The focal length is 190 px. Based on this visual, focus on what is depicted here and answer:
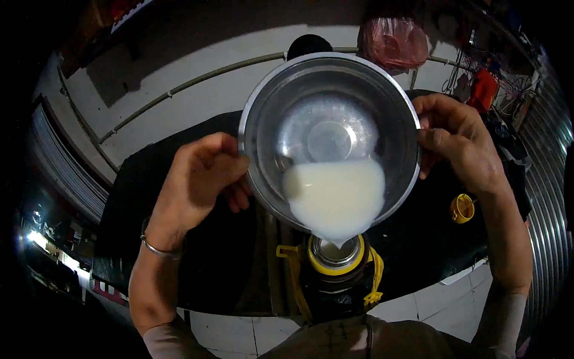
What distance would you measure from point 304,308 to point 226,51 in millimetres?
862

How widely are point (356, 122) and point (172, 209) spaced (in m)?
0.219

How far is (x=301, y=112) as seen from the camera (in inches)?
8.37

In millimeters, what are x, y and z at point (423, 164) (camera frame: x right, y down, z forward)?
(130, -26, 160)

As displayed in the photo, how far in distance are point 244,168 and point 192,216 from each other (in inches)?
2.48

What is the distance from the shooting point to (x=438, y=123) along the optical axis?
0.139 metres

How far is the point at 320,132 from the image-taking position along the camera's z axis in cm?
21.8

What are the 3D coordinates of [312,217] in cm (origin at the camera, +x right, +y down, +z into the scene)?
(1.4, 3.0, 19.0)

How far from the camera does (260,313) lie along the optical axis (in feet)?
1.012

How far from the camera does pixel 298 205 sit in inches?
7.82

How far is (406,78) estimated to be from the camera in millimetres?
698

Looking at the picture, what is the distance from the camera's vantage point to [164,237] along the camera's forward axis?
0.135m

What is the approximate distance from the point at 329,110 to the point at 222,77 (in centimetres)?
66.5

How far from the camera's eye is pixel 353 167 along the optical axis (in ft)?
0.705

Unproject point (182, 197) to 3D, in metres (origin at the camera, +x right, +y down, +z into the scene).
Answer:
(-0.093, 0.007, 0.127)

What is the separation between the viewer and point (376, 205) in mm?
187
